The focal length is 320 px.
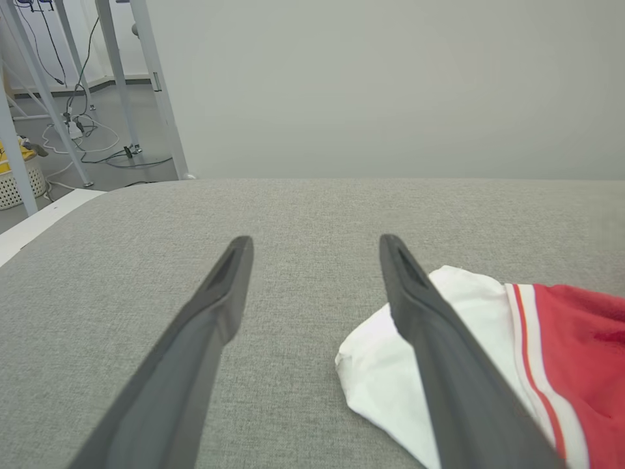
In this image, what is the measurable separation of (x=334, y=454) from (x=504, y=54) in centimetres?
61.5

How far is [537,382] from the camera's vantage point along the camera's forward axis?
0.588ft

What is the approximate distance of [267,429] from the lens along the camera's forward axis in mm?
172

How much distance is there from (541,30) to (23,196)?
4.301 feet

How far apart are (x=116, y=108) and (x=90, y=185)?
1.182m

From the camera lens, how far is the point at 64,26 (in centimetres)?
174.0

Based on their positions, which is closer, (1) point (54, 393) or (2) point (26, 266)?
(1) point (54, 393)

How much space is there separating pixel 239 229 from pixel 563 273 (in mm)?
281

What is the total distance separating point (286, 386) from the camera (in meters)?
0.189

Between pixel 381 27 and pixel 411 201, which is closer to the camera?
pixel 411 201

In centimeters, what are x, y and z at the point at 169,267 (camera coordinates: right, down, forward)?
(-12.5, 2.9, 27.3)

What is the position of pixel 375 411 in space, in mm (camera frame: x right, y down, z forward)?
(34, 95, 173)

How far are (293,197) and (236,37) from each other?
1.156ft

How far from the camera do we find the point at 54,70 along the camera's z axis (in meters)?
2.001

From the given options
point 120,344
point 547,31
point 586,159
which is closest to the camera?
point 120,344

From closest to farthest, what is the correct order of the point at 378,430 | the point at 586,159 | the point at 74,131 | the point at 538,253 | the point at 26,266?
the point at 378,430, the point at 538,253, the point at 26,266, the point at 586,159, the point at 74,131

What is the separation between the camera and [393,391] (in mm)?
178

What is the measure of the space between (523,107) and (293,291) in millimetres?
567

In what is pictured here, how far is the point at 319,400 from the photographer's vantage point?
0.182m

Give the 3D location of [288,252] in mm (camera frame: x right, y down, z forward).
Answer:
(-22, 16, 281)

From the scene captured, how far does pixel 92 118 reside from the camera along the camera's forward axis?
6.318 feet

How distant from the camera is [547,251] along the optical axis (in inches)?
10.81
